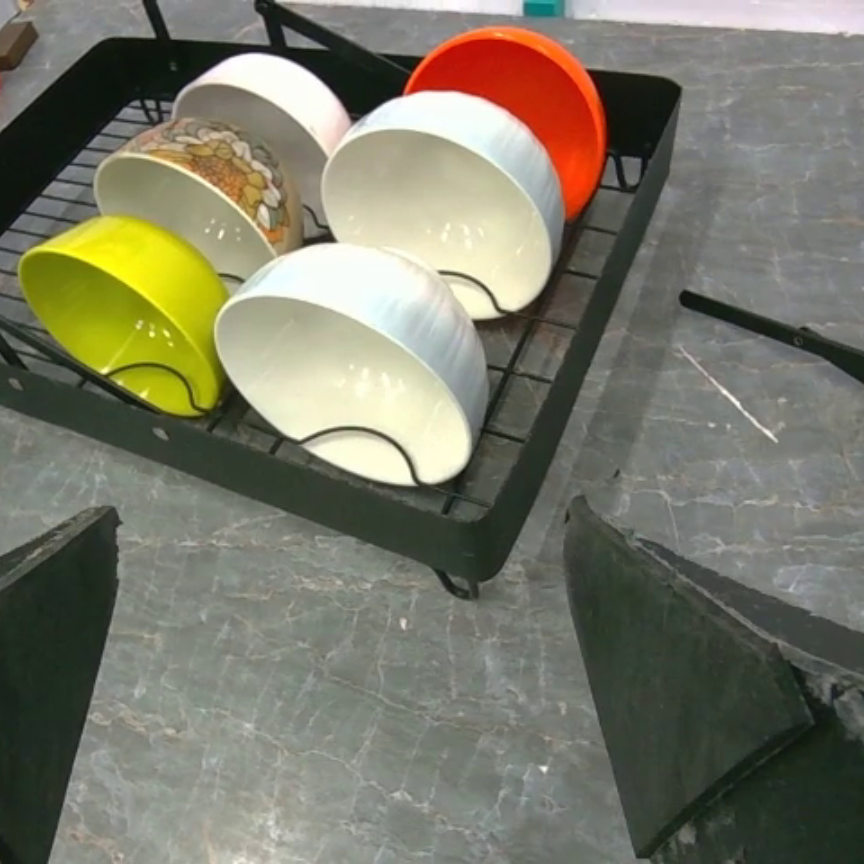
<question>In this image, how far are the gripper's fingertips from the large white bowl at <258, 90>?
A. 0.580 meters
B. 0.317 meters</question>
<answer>B</answer>
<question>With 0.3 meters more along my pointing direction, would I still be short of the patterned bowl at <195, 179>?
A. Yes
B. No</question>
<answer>B</answer>
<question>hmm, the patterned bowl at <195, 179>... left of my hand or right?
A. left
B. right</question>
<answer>A</answer>
